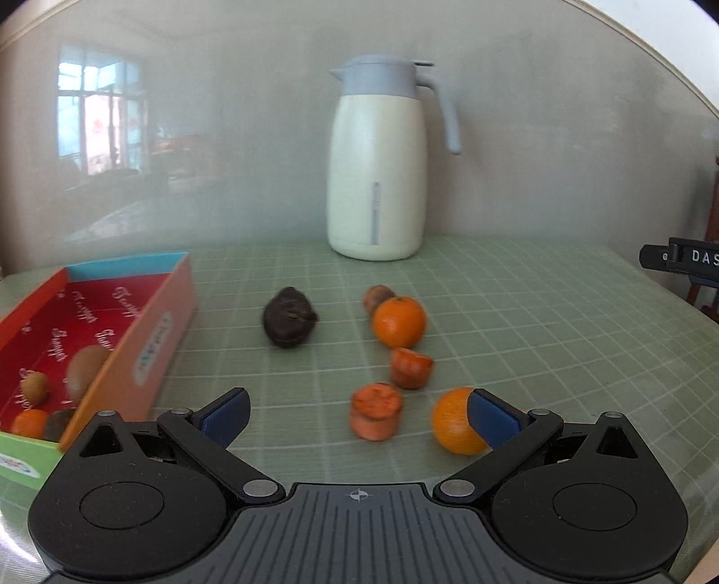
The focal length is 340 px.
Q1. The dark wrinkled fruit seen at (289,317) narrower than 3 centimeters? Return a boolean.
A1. False

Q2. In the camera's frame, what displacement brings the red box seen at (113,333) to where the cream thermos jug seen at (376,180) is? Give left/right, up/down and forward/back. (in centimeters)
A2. 25.5 right, 17.3 up, 11.2 forward

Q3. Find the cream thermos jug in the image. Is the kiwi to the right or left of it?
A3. left

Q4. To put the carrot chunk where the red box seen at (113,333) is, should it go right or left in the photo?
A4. left

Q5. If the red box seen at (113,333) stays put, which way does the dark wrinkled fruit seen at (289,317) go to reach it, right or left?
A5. left

